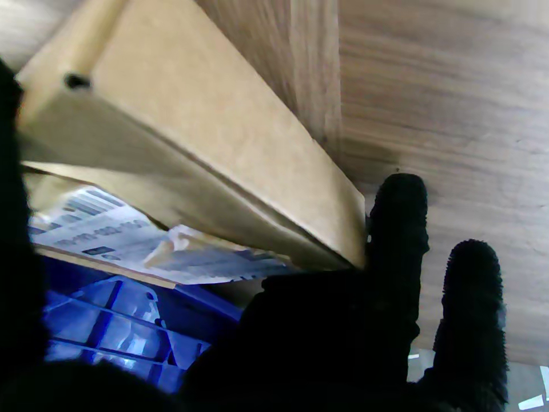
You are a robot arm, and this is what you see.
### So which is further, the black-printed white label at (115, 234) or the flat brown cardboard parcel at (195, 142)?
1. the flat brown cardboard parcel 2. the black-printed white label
2

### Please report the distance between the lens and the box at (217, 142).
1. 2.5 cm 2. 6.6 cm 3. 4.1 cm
2

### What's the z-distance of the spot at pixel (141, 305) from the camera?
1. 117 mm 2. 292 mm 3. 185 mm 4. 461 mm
3

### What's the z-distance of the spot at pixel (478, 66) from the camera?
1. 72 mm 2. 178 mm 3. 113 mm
1

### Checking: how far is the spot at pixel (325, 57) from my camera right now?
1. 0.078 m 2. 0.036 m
1

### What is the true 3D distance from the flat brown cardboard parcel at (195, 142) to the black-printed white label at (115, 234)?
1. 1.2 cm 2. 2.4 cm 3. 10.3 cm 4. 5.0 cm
4

